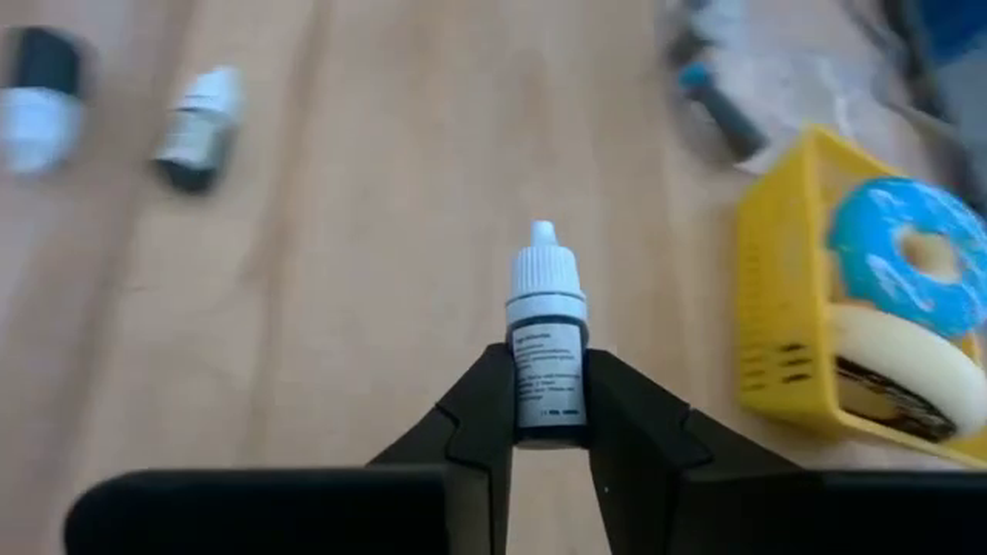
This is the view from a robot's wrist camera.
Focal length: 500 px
Laying a cloth over one half of the frame, left or right, which half leaves the part of the yellow basket at (787, 383) covered?
right

To drag the yellow basket at (787, 383) away from the centre of the photo, which way should it be pulled, right or left?
right

